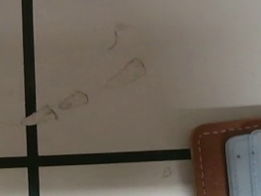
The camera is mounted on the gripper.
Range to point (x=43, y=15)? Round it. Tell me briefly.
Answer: About 0.14 meters from the camera.
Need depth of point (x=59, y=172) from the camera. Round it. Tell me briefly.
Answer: Roughly 0.14 meters.
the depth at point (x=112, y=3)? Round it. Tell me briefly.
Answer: Estimated at 0.14 meters.
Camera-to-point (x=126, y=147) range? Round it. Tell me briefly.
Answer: Point (x=126, y=147) sits about 0.14 meters away.
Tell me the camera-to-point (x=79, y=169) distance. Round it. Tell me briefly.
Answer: Somewhere near 0.14 meters.
